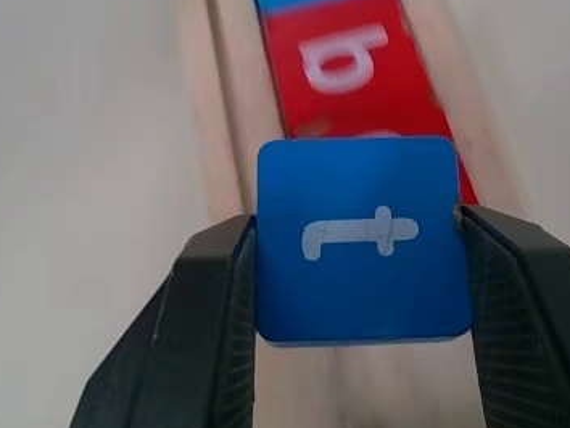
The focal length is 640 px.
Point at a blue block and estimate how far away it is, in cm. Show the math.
Position in the image: (359, 243)
Edge pixels: (357, 139), (364, 342)
Size in the image = √((364 − 357)² + (342 − 139)²) = 203 px
True size ≈ 3.2 cm
Distance from the camera = focal length × true size / size in the image = 640 × 3.2 / 203 = 10.1 cm
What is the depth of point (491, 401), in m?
0.088
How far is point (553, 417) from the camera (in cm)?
6.4
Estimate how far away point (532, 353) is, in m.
0.068
